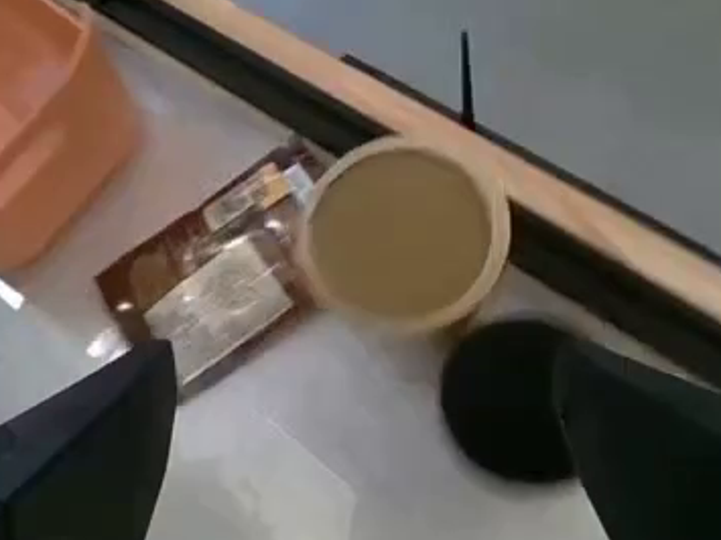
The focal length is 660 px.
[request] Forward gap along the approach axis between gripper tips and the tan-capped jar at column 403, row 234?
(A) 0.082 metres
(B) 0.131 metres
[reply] A
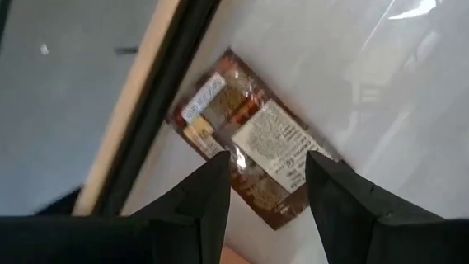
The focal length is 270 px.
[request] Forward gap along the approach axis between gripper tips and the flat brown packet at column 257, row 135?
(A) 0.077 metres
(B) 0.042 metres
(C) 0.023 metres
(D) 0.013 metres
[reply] A
